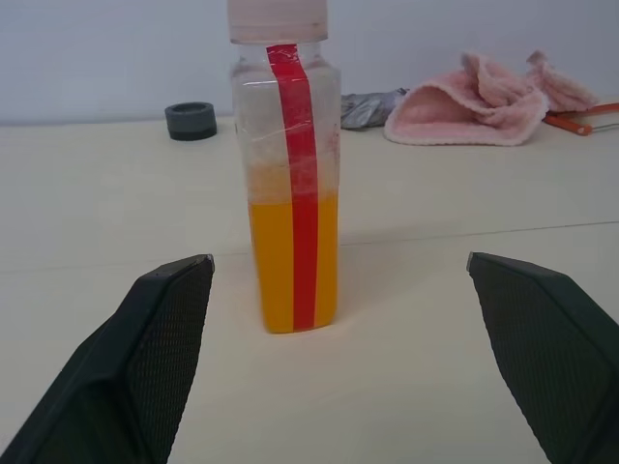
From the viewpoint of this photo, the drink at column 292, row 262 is 7.3 inches away.
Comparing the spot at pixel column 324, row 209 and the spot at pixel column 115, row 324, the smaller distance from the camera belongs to the spot at pixel column 115, row 324.
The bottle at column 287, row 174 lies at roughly 6.4 inches from the camera.
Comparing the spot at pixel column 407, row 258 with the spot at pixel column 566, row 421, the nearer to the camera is the spot at pixel column 566, row 421.
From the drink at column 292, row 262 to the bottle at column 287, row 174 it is 1.8 inches.
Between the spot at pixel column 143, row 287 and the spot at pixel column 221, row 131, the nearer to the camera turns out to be the spot at pixel column 143, row 287.
